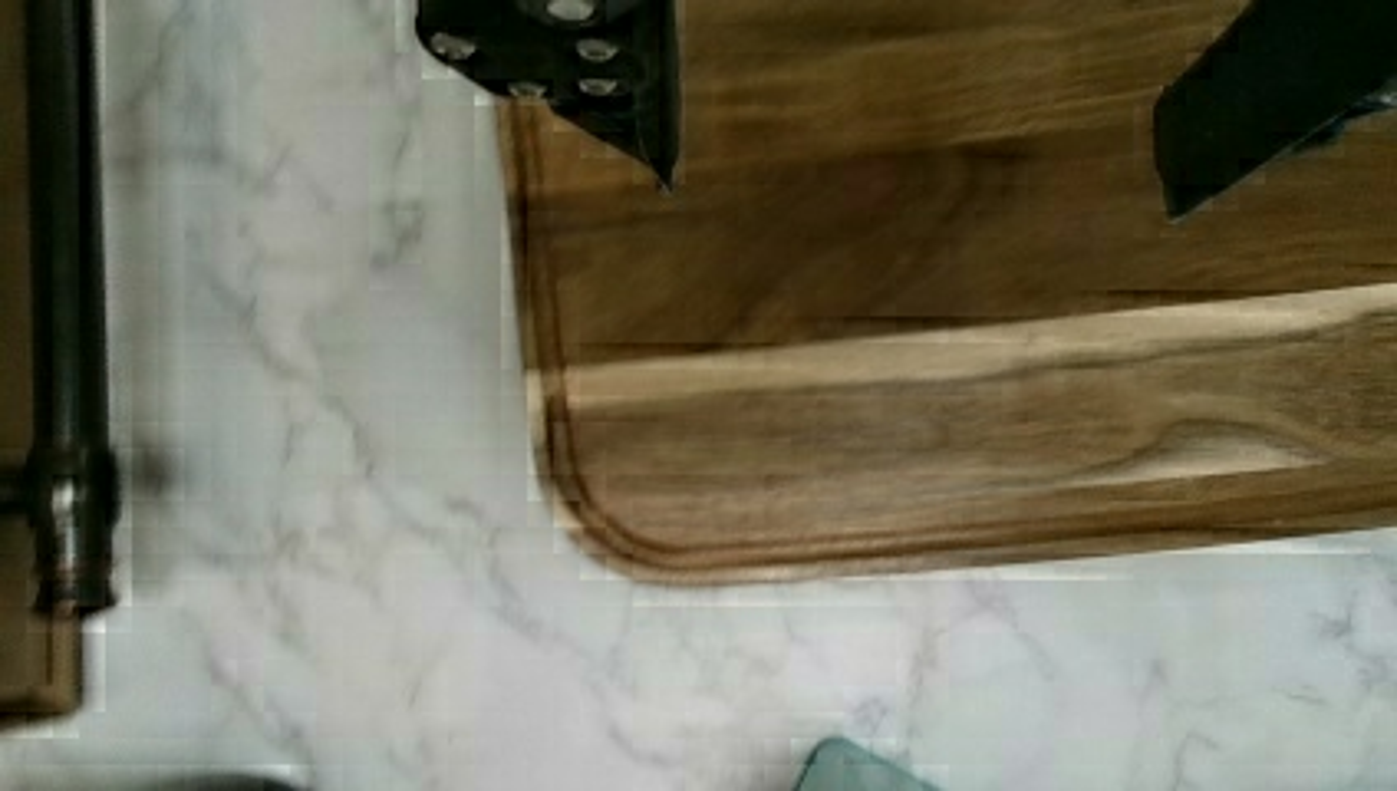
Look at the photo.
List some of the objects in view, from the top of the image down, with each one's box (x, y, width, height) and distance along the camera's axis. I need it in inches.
1. wooden tray: [501, 0, 896, 583], 15.2 in
2. wooden cutting board: [0, 0, 82, 732], 14.8 in

